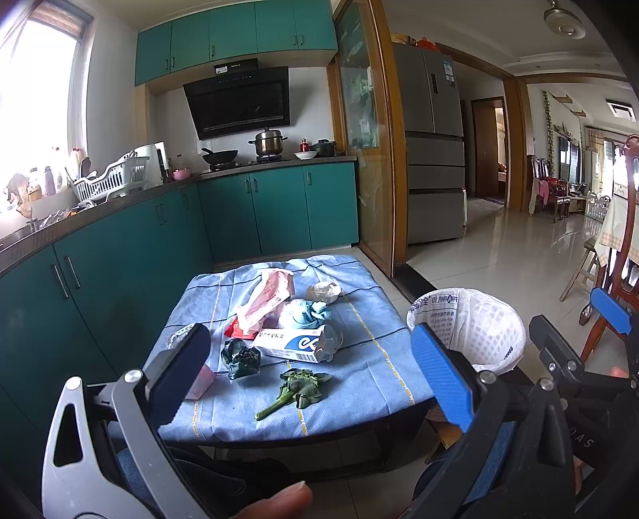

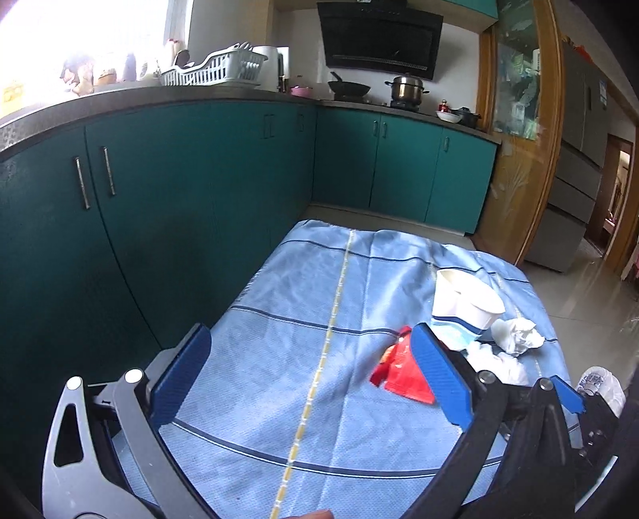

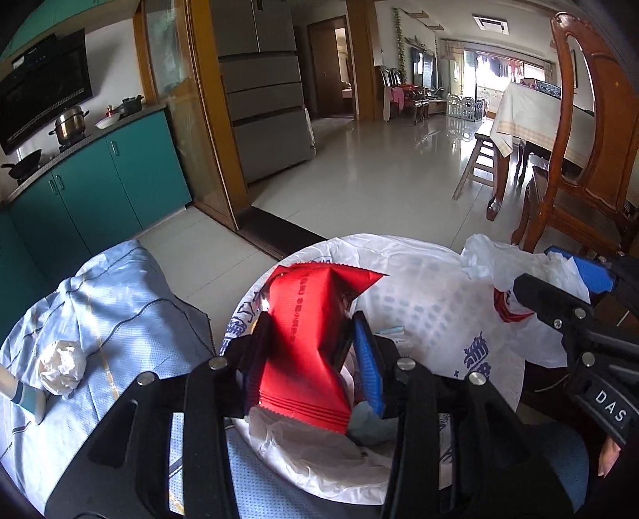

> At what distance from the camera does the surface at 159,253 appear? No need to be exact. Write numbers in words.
one hundred nineteen centimetres
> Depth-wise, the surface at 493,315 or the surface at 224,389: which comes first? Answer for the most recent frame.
the surface at 224,389
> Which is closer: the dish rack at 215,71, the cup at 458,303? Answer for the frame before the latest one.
the cup
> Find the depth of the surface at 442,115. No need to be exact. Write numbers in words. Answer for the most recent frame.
four hundred sixteen centimetres
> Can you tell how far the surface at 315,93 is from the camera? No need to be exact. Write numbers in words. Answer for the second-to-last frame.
one hundred seventy-two centimetres
